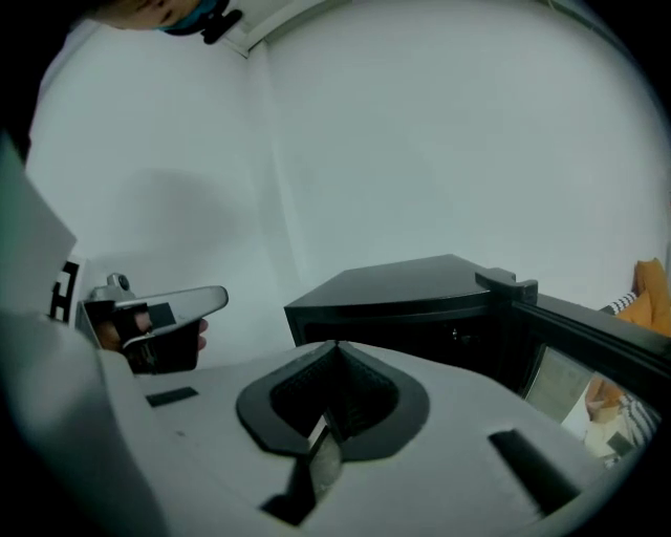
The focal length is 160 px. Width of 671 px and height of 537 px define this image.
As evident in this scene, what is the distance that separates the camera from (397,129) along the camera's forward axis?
1.442 feet

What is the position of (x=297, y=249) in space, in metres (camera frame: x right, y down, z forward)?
(-0.163, -0.068, 0.636)

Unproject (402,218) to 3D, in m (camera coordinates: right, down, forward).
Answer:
(0.216, -0.156, 0.492)

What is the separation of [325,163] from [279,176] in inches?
8.52

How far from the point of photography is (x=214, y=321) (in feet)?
1.414

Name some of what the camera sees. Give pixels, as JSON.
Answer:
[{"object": "fridge", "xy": [419, 304]}]

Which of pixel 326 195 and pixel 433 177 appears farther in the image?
pixel 326 195

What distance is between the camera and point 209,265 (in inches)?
17.70

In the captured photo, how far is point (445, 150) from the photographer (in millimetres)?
399

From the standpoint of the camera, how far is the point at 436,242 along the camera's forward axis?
0.463 meters

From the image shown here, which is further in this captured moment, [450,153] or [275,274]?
[275,274]

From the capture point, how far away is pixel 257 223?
65.5 cm

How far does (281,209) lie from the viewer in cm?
62.6

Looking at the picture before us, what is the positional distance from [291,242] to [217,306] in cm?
52.4

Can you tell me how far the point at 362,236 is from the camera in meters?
0.546

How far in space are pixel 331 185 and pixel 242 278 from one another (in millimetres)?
493

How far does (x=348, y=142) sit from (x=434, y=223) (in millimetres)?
432
